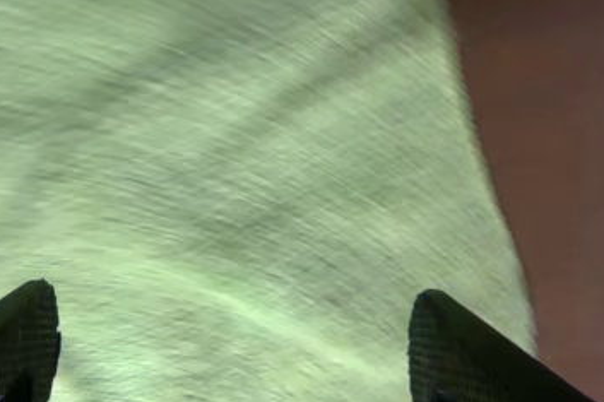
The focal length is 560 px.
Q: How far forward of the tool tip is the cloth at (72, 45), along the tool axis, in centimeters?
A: 6.3
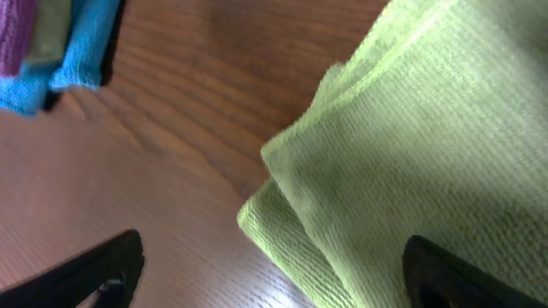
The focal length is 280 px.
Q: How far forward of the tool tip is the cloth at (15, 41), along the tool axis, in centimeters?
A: 12.7
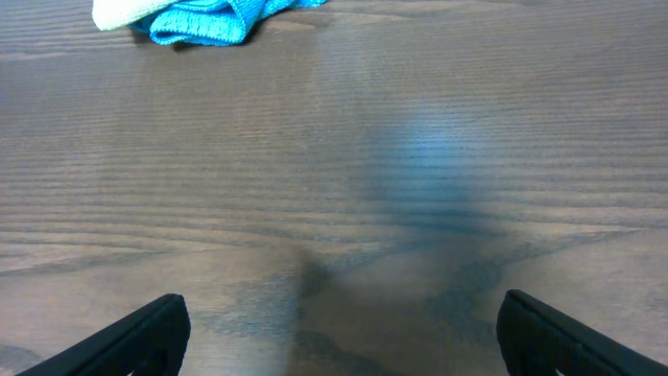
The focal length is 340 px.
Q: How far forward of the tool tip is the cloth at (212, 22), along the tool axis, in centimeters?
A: 21.4
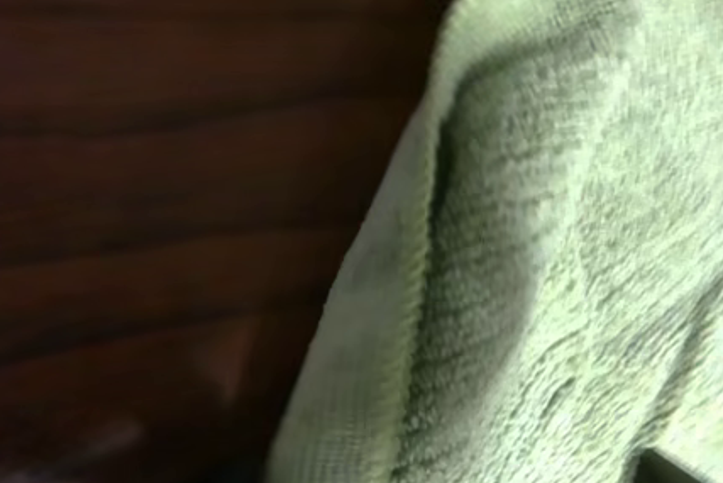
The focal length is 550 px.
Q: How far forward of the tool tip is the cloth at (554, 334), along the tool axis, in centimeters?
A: 5.4
